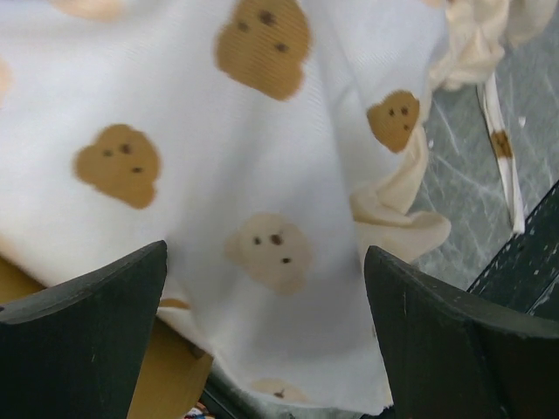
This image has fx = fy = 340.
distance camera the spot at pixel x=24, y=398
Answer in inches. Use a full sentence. From the look of it, the spot at pixel x=24, y=398 is 2.7 in from the camera.
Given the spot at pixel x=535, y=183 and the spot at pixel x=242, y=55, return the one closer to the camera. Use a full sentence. Of the spot at pixel x=242, y=55 and the spot at pixel x=535, y=183, the one nearer the lens is the spot at pixel x=242, y=55.
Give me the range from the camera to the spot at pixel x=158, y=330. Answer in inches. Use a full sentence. The estimated depth of the spot at pixel x=158, y=330 from the camera is 9.7 in.
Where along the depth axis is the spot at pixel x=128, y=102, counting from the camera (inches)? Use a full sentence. The scene depth at the spot at pixel x=128, y=102 is 5.5 in.
